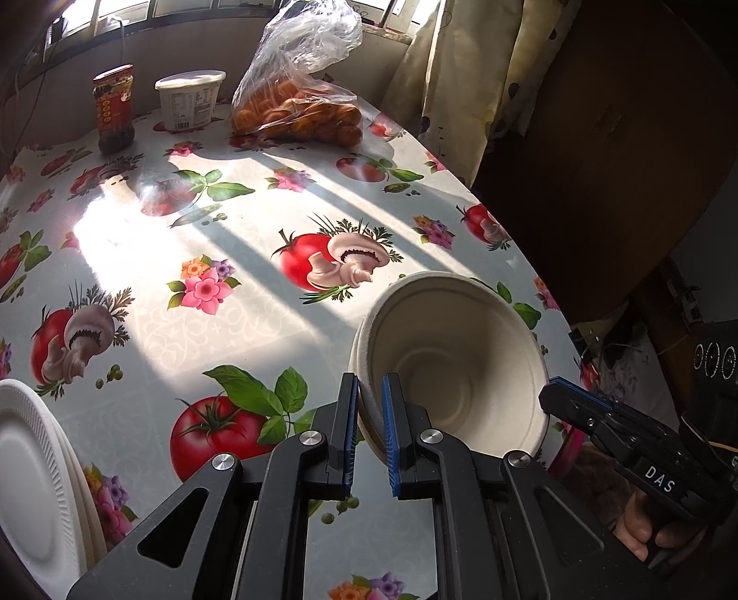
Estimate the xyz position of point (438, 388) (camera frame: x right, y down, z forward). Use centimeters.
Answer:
(4.8, 5.3, 18.3)

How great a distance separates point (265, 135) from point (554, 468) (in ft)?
1.79

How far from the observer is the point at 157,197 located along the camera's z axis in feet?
0.73

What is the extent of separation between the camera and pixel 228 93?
42.9 centimetres

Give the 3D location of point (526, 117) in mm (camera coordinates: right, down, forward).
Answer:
(551, -662, 696)

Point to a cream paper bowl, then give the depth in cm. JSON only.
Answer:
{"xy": [455, 364], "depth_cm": 19.1}

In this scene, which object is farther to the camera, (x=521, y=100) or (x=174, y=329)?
(x=521, y=100)

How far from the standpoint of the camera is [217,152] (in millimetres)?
293

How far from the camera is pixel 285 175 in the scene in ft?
0.98

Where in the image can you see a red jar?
(114,109)

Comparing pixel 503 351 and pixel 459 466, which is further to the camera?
pixel 503 351

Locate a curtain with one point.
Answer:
(461, 70)

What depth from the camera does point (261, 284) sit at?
0.21 meters

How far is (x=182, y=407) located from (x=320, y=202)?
0.766 ft

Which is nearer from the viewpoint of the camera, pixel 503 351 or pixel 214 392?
pixel 214 392

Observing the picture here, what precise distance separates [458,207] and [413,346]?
0.27m

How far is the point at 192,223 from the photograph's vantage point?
218mm

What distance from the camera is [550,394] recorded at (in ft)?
0.46

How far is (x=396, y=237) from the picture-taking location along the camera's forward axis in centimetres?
28.7

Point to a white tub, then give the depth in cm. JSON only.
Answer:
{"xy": [189, 104], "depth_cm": 27.5}

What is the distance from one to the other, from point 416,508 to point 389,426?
11.3cm
